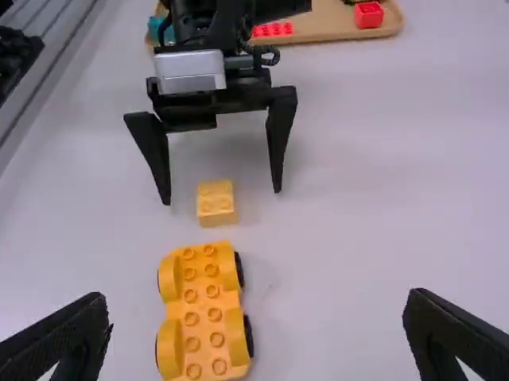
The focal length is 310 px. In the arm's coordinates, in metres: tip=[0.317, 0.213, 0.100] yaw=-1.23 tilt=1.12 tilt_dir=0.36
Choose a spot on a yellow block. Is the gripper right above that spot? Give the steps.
Yellow block: at (202, 344)
Going straight down, the gripper lands at: (271, 376)
Offset right in the picture ≈ -0.043 m
Offset up in the picture ≈ 0.015 m
Picture right, in the arm's axes = (cos(yaw), sin(yaw)) = (cos(-1.23), sin(-1.23)) = (0.334, -0.942)
Picture up, in the arm's axes = (-sin(yaw), cos(yaw)) = (0.942, 0.334)
Move = offset right × picture right + offset up × picture up = -0.043 × (0.334, -0.942) + 0.015 × (0.942, 0.334) = (0.000, 0.046) m
Goal = tip + move = (0.317, 0.213) + (0.000, 0.046) = (0.317, 0.259) m
Length of the move = √(0.000² + 0.046²) = 0.046 m
Lined up (within 0.02 m)? 0.046 ≥ 0.02, so no
